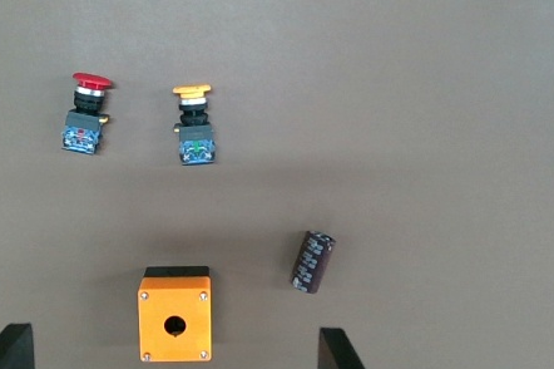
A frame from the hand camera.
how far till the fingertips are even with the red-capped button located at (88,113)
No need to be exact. 34 centimeters ahead.
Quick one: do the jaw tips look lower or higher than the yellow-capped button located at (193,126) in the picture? In the picture, the jaw tips appear lower than the yellow-capped button located at (193,126).
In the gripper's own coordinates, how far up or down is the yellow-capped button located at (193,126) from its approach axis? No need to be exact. Move 6 centimeters up.
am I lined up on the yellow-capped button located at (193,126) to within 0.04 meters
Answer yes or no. No
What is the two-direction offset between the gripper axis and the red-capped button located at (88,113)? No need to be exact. You'd move 11 centimeters left and 7 centimeters up.
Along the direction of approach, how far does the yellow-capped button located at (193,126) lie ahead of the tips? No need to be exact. Around 34 centimeters to go.
